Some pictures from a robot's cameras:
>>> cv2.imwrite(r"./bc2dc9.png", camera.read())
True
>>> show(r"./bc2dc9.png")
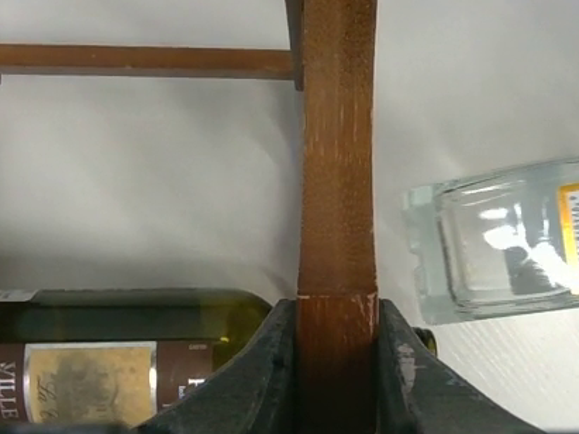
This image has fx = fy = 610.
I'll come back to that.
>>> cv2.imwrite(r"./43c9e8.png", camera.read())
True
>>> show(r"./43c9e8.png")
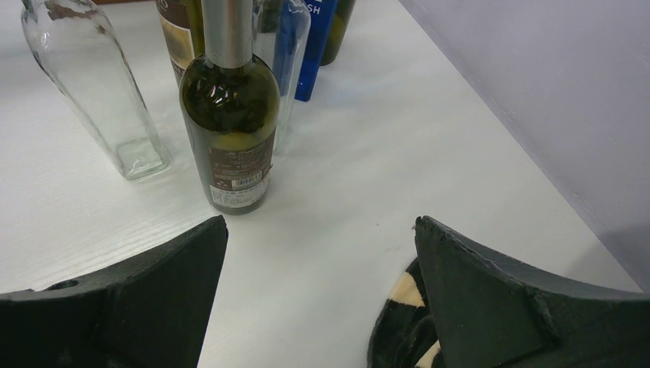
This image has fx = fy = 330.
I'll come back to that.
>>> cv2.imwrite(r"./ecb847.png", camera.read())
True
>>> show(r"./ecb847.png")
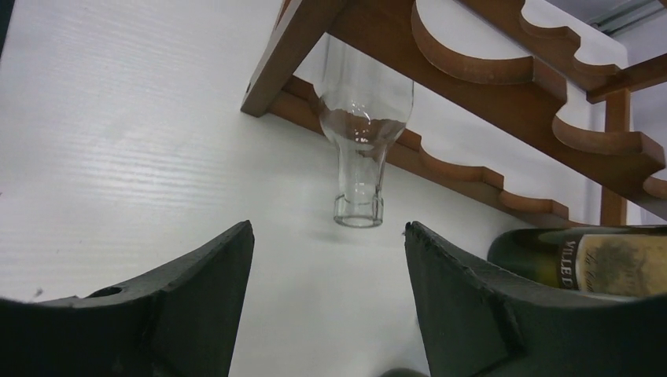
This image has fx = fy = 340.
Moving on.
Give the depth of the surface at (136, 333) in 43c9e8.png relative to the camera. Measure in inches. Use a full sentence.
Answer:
The z-distance from the camera to the surface at (136, 333) in 43c9e8.png is 3.0 in.
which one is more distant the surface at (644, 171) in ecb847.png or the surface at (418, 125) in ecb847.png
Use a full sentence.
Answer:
Seen from the camera, of the surface at (644, 171) in ecb847.png and the surface at (418, 125) in ecb847.png the further one is the surface at (418, 125) in ecb847.png.
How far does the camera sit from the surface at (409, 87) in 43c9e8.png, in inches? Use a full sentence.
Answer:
Along the camera's viewing axis, the surface at (409, 87) in 43c9e8.png is 21.7 in out.
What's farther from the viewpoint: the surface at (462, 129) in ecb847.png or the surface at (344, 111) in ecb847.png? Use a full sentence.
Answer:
Depth comparison of the surface at (462, 129) in ecb847.png and the surface at (344, 111) in ecb847.png: the farther is the surface at (462, 129) in ecb847.png.
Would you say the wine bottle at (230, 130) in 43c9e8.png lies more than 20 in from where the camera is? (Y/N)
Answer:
N
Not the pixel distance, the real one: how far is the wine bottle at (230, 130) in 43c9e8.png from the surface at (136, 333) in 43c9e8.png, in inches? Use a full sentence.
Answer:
The surface at (136, 333) in 43c9e8.png lies at a distance from the wine bottle at (230, 130) in 43c9e8.png of about 6.9 in.
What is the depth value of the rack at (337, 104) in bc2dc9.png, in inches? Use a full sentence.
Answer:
The camera is separated from the rack at (337, 104) in bc2dc9.png by 5.1 in.
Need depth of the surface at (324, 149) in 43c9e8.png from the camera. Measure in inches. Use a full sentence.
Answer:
The camera is separated from the surface at (324, 149) in 43c9e8.png by 18.3 in.
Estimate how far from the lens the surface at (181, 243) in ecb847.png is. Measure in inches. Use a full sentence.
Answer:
The depth of the surface at (181, 243) in ecb847.png is 8.7 in.
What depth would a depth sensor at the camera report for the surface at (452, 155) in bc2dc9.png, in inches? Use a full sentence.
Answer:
The surface at (452, 155) in bc2dc9.png sits 14.5 in from the camera.
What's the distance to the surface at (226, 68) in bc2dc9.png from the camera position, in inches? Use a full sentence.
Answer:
The distance between the lens and the surface at (226, 68) in bc2dc9.png is 13.8 in.
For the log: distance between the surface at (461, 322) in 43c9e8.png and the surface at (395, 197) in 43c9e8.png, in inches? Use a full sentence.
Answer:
A straight line from the surface at (461, 322) in 43c9e8.png to the surface at (395, 197) in 43c9e8.png would be 14.2 in long.
